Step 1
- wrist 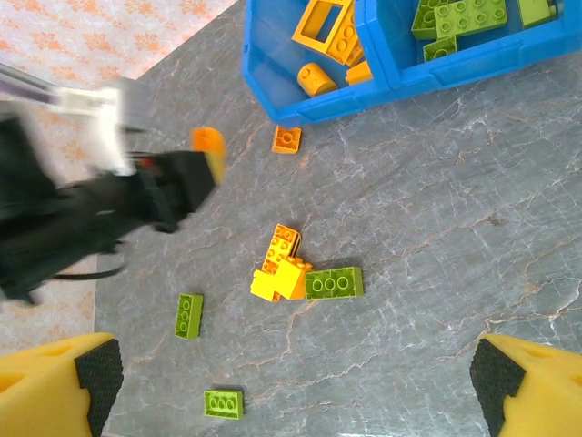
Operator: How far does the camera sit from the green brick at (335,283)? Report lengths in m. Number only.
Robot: 0.392
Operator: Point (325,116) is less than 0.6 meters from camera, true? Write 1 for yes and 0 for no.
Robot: 1
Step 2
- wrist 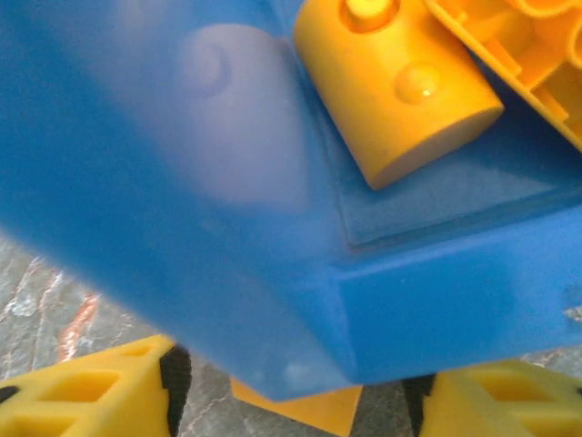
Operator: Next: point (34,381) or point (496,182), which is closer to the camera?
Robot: point (34,381)
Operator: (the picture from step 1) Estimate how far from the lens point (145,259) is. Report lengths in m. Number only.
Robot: 0.646
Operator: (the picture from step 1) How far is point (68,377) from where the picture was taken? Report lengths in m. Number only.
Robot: 0.073
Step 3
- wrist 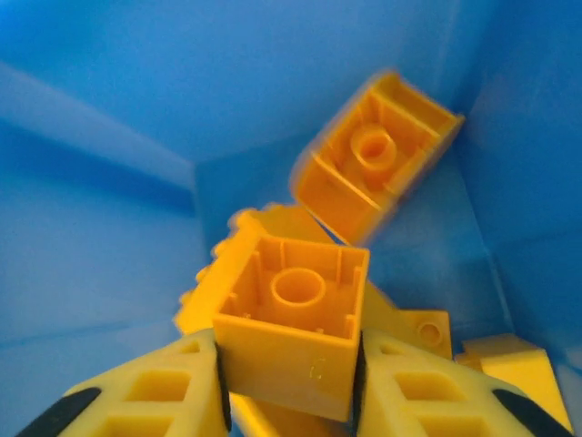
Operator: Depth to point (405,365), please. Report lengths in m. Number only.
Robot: 0.072
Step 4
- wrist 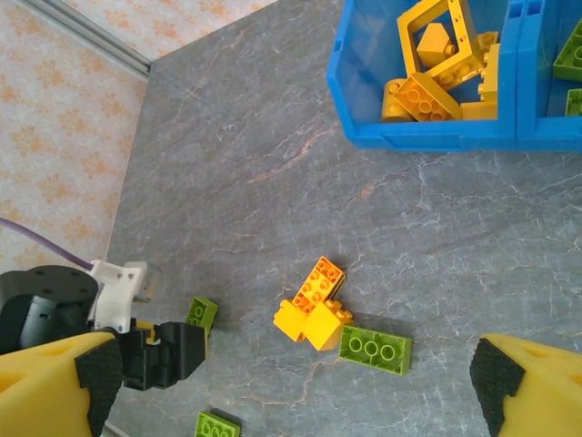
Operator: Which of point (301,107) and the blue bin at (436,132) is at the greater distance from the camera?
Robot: point (301,107)
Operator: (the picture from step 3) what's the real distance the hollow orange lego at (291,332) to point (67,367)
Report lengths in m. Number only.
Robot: 0.068
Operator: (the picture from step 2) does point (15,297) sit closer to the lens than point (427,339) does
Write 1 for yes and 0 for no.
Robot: 0
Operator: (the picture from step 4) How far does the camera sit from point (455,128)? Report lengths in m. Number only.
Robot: 0.303
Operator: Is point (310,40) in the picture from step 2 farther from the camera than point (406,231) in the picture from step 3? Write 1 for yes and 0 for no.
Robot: 0
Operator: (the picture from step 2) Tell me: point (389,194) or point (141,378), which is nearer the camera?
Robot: point (141,378)
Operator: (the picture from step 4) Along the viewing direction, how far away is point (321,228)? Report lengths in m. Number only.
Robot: 0.422
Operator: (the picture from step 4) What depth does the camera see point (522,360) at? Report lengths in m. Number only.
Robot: 0.074
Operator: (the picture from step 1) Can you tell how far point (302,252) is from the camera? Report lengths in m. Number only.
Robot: 0.449
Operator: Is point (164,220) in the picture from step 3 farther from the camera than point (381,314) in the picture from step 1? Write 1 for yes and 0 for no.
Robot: 0
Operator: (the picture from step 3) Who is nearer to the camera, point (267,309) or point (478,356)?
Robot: point (267,309)
